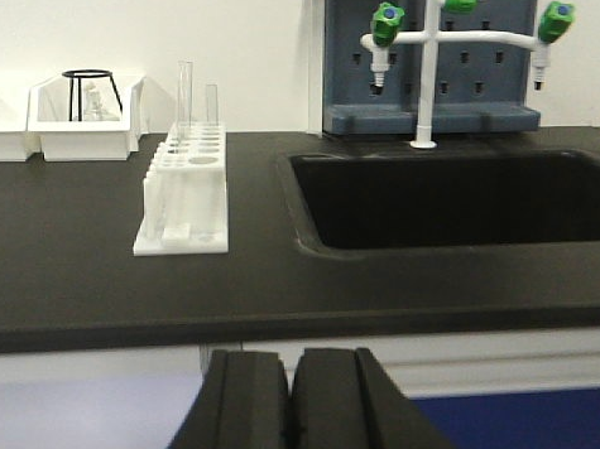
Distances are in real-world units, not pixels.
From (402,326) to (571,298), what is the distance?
16.4cm

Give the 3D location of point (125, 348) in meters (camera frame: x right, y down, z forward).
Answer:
(-0.147, 0.105, 0.527)

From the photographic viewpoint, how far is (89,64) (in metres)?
1.17

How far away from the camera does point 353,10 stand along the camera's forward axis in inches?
45.35

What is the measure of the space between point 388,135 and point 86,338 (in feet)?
2.52

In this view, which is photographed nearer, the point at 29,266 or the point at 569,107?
the point at 29,266

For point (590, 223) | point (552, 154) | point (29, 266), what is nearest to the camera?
point (29, 266)

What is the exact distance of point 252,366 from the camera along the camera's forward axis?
0.372 feet

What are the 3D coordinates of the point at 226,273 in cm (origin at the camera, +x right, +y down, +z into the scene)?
(-7.3, 4.8, 61.9)

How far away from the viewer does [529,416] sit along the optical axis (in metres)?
0.63

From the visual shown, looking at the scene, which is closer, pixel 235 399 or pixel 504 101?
pixel 235 399

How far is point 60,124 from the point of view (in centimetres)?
97.4

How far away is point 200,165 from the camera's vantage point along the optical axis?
0.63 metres

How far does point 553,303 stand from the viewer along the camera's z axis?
574 millimetres

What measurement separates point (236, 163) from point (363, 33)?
373 millimetres

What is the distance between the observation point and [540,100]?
129.4 cm

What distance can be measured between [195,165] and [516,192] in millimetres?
665

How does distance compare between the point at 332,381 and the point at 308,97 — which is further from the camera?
the point at 308,97

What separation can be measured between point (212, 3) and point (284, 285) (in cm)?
74.1

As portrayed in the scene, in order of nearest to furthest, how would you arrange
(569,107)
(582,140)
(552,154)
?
(552,154)
(582,140)
(569,107)

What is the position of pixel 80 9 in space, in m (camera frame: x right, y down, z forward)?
(-0.396, -0.388, 1.133)

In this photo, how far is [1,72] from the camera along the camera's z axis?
45.47 inches

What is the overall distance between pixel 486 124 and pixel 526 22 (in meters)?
0.22
